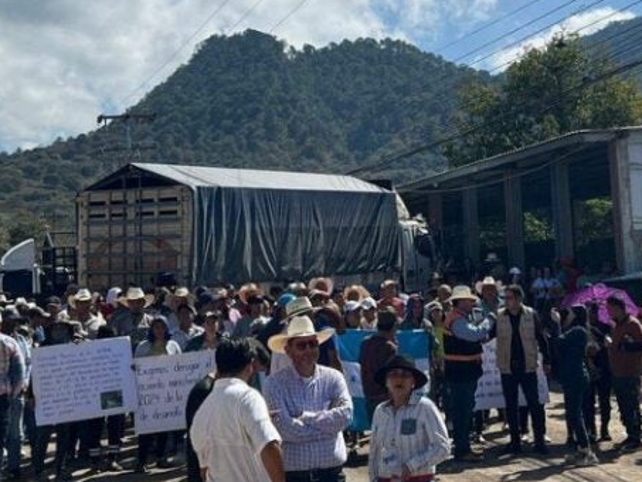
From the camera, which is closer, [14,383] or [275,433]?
[275,433]

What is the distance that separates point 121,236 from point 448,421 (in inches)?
390

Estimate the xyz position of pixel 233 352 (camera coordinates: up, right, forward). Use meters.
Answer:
(-0.59, -0.46, 4.38)

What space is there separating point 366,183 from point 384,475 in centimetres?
1864

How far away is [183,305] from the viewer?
35.3 ft

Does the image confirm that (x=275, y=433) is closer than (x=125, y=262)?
Yes

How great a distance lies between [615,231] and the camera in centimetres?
2089

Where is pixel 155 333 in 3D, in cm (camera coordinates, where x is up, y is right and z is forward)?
(-109, -195, 984)

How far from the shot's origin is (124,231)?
59.3 ft

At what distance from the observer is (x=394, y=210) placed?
76.3 feet

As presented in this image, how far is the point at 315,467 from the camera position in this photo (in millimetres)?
4991

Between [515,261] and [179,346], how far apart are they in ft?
59.0

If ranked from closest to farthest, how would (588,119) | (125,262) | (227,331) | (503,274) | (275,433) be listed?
(275,433) < (227,331) < (125,262) < (503,274) < (588,119)

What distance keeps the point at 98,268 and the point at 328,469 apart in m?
14.2

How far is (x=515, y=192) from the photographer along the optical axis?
26388 millimetres

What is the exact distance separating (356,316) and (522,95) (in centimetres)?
3681

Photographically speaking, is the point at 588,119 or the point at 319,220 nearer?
the point at 319,220

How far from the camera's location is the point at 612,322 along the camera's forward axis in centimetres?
975

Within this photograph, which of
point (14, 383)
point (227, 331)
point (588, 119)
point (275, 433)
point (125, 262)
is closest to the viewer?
point (275, 433)

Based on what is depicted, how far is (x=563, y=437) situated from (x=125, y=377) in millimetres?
5665

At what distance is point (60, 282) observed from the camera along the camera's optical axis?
23.8 m

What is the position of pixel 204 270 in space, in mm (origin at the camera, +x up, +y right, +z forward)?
(-621, -2479, 17787)

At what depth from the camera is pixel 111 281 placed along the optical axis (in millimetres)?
18201
